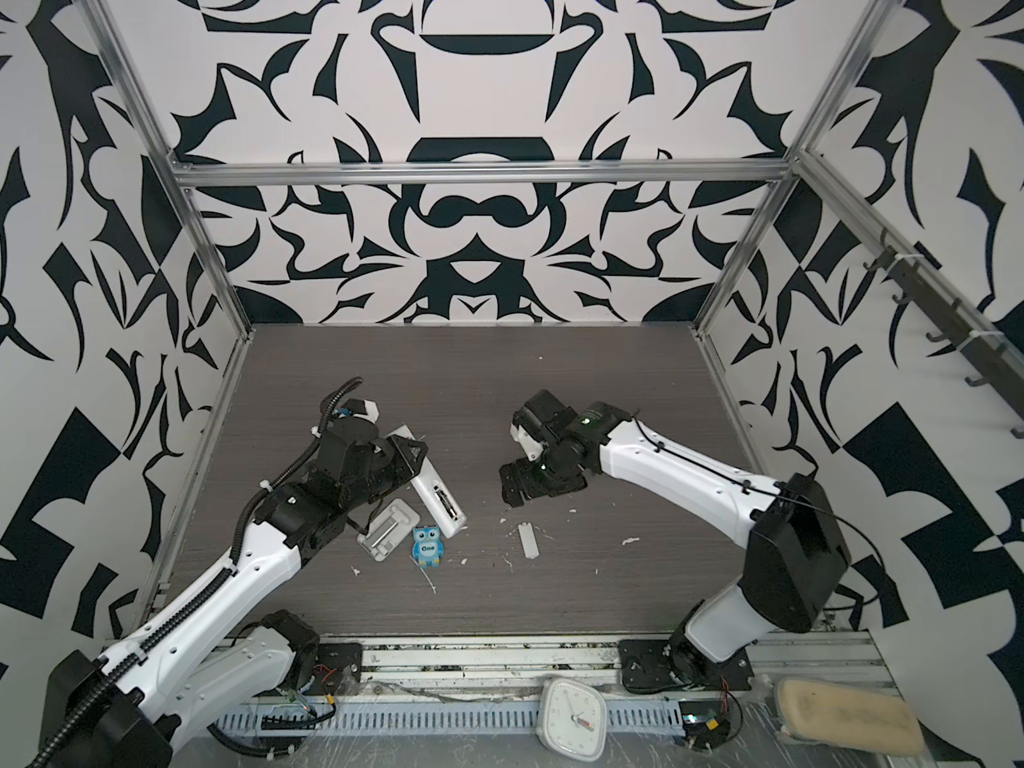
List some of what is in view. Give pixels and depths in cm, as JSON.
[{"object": "small green circuit board", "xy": [706, 724], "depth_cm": 71.0}, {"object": "white square clock", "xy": [573, 719], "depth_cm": 68.2}, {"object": "beige foam pad", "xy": [821, 711], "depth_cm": 67.8}, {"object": "aluminium frame top bar", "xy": [180, 172], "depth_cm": 93.6}, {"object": "blue owl toy", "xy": [428, 547], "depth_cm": 85.7}, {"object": "white slotted cable duct", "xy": [480, 718], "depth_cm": 71.5}]
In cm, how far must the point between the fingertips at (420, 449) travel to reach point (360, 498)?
17.7
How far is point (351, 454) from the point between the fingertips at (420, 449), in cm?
21.6
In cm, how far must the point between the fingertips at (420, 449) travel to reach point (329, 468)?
23.0
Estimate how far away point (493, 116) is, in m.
0.888
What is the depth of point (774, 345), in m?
1.011
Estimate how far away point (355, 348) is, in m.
1.249
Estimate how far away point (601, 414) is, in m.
0.618
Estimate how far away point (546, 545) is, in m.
0.881
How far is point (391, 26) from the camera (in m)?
0.774
